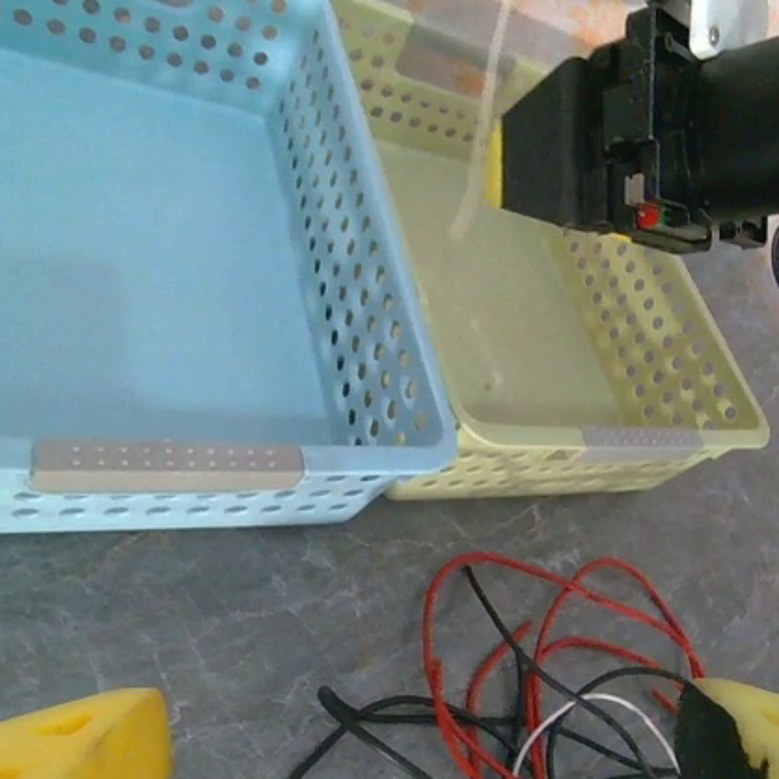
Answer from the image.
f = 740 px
The blue basket at column 161, row 466: which way does the yellow basket at column 645, row 442 have to move to get there, right or left? -> left
Is the blue basket at column 161, row 466 closer to the camera than the yellow basket at column 645, row 442? Answer closer if so, farther if not. -> closer
